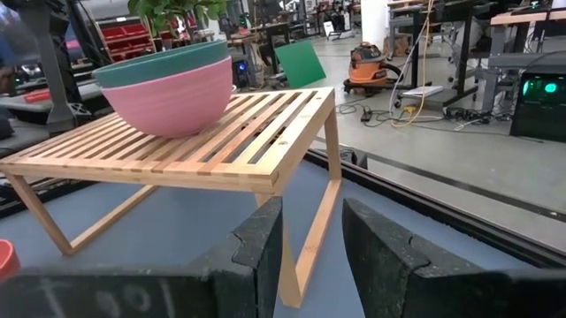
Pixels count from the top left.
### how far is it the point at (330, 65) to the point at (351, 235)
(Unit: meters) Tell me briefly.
About 4.18 meters apart.

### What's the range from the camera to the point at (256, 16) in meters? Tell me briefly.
It's about 3.73 meters away.

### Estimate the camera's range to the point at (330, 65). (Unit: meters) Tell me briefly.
It's roughly 4.01 meters from the lens.

